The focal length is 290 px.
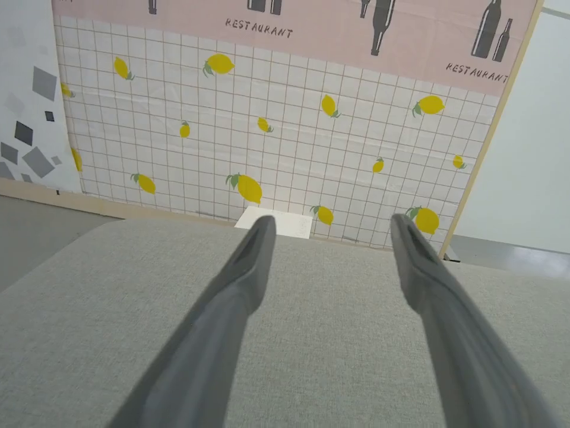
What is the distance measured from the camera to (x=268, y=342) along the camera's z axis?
11.00 inches

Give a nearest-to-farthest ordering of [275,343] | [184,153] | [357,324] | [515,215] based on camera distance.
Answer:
[275,343] < [357,324] < [184,153] < [515,215]

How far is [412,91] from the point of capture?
0.753m

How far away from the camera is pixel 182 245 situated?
16.40 inches

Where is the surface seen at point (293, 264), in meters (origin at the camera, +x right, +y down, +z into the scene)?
(0.012, 0.067, 0.392)

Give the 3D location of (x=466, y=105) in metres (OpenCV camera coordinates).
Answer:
(0.506, -0.305, 0.742)

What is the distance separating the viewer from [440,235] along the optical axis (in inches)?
36.52

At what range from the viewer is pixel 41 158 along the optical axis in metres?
1.043

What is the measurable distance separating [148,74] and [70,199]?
1.885ft

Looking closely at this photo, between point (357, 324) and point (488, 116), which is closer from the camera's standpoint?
point (357, 324)

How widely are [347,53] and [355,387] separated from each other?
0.768 meters

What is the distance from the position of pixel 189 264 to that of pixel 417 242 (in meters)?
0.335

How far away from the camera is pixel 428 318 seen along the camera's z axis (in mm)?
73

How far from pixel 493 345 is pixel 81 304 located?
362mm

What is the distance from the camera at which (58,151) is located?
1017mm

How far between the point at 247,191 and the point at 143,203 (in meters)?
0.381

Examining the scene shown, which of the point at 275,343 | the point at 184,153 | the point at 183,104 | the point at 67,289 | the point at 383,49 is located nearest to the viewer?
the point at 275,343

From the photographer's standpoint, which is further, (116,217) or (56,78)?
(116,217)

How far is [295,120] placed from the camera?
0.841 m

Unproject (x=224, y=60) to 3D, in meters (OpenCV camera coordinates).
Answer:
(-0.167, -0.421, 0.798)

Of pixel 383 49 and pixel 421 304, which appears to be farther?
pixel 383 49

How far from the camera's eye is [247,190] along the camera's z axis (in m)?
0.973

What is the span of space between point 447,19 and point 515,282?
658 millimetres
